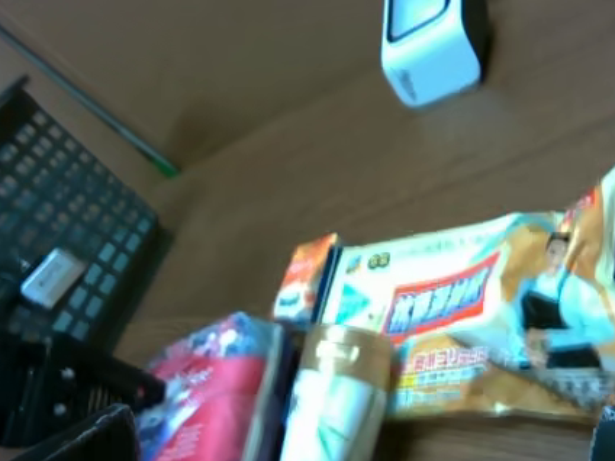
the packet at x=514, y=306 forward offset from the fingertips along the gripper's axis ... 114 mm
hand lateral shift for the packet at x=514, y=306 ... 68 mm right
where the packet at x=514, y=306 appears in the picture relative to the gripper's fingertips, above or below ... above
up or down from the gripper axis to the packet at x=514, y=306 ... down
